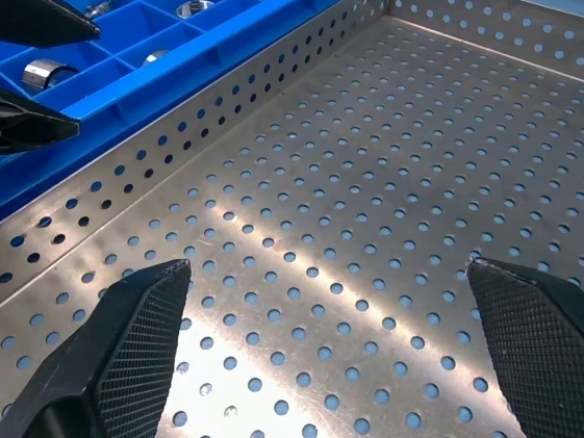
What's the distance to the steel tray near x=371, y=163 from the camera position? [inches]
About 11.1in.

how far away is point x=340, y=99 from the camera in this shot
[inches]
About 12.8in.

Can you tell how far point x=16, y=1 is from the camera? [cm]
About 19.1cm.

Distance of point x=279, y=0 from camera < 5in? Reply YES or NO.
NO.

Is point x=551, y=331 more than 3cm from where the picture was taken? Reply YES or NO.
YES.

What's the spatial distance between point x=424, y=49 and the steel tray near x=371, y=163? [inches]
About 6.1in.

